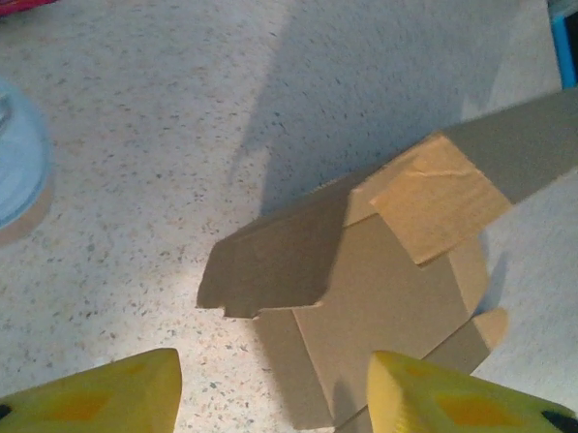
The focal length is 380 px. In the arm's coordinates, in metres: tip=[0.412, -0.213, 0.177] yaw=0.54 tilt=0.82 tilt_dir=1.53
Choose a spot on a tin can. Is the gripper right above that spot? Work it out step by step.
Tin can: at (4, 144)
Spot straight below the gripper: (140, 328)
Error right in the picture ≈ -0.074 m
Error up in the picture ≈ 0.081 m
Picture right, in the arm's axes = (cos(yaw), sin(yaw)) = (cos(0.54), sin(0.54)) = (0.858, 0.514)
Picture up, in the arm's axes = (-sin(yaw), cos(yaw)) = (-0.514, 0.858)
Move = error right × picture right + error up × picture up = -0.074 × (0.858, 0.514) + 0.081 × (-0.514, 0.858) = (-0.105, 0.031) m
Goal = tip + move = (0.412, -0.213) + (-0.105, 0.031) = (0.307, -0.182) m
Length of the move = √((-0.105)² + 0.031²) = 0.109 m
Lined up (within 0.02 m)? 0.109 ≥ 0.02, so no
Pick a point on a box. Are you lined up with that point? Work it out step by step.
Box: at (370, 265)
Spot straight below the gripper: (140, 328)
Error right in the picture ≈ 0.185 m
Error up in the picture ≈ 0.048 m
Picture right, in the arm's axes = (cos(yaw), sin(yaw)) = (cos(0.54), sin(0.54)) = (0.858, 0.514)
Picture up, in the arm's axes = (-sin(yaw), cos(yaw)) = (-0.514, 0.858)
Move = error right × picture right + error up × picture up = 0.185 × (0.858, 0.514) + 0.048 × (-0.514, 0.858) = (0.134, 0.136) m
Goal = tip + move = (0.412, -0.213) + (0.134, 0.136) = (0.546, -0.077) m
Length of the move = √(0.134² + 0.136²) = 0.191 m
Lined up (within 0.02 m)? 0.191 ≥ 0.02, so no
